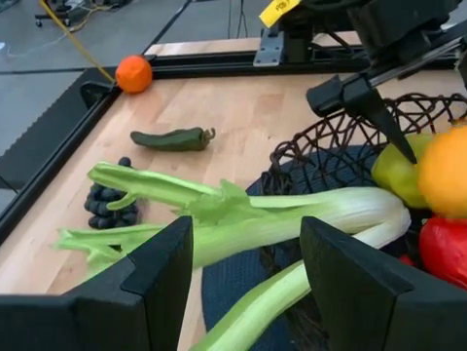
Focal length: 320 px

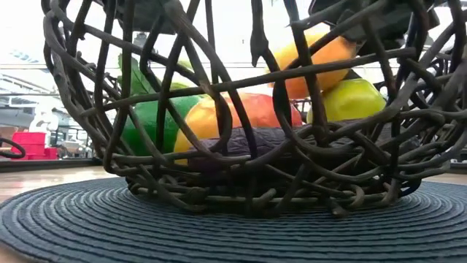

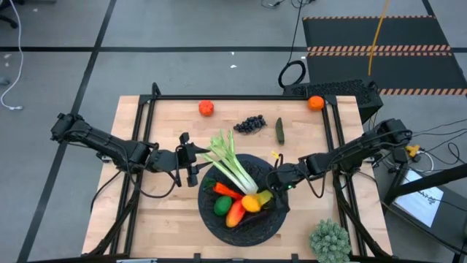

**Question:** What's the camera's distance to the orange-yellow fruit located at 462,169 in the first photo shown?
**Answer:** 24.9 cm.

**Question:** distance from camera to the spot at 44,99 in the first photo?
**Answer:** 257.5 cm.

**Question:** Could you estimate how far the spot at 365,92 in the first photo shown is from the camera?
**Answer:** 27.2 cm.

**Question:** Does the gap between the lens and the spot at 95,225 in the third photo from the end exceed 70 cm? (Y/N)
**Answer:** N.

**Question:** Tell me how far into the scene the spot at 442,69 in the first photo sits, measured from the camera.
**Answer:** 53.7 cm.

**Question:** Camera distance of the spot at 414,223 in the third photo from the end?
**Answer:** 31.1 cm.

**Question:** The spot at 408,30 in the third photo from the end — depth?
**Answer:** 25.2 cm.

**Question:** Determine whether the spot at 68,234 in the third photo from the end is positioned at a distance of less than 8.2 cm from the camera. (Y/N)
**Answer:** N.

